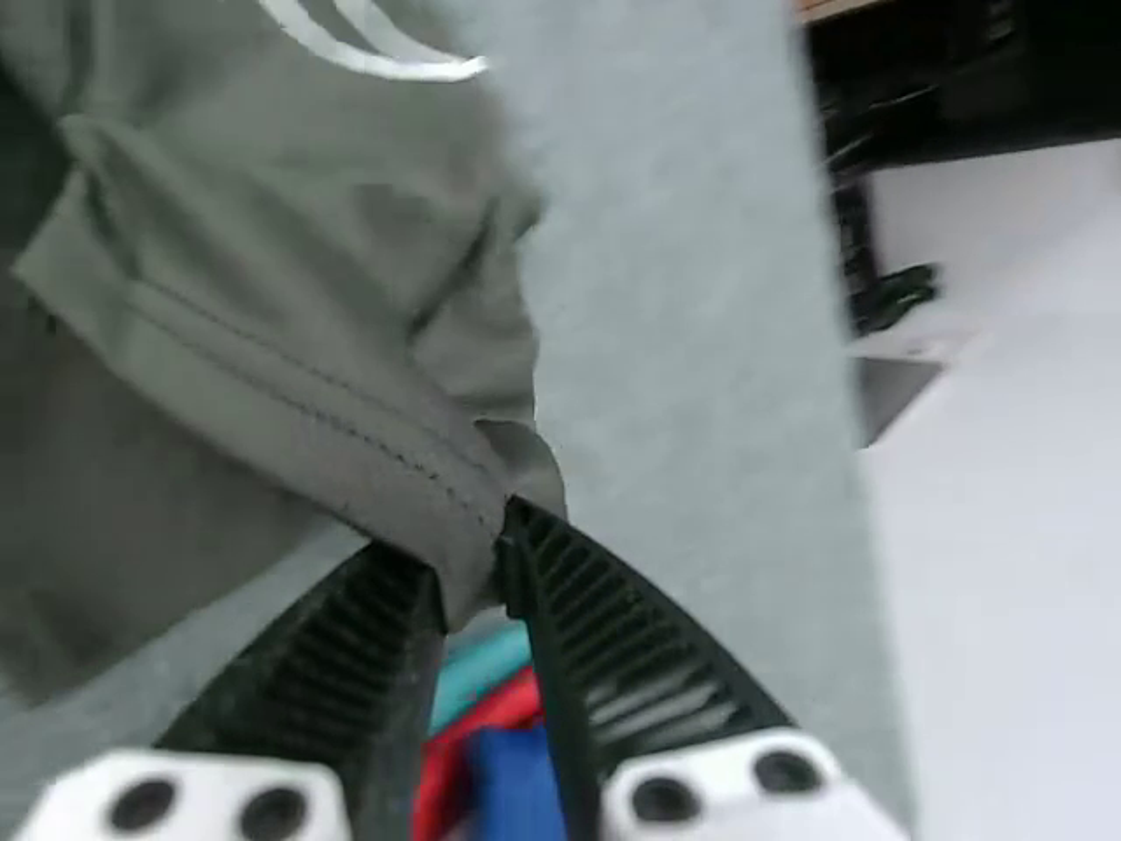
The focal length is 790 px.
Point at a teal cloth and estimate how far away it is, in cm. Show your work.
Pixel: (480, 666)
Opposite edges: (454, 652), (486, 692)
Span in pixels = √((486 - 454)² + (692 - 652)²) = 51 px
True span ≈ 1.8 cm
Depth = focal length × true span / span in pixels = 790 × 1.8 / 51 = 27.9 cm
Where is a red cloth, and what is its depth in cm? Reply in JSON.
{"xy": [512, 708], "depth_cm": 27.9}
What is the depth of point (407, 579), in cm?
11.1
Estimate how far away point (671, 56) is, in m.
0.350
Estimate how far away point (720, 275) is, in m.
0.384
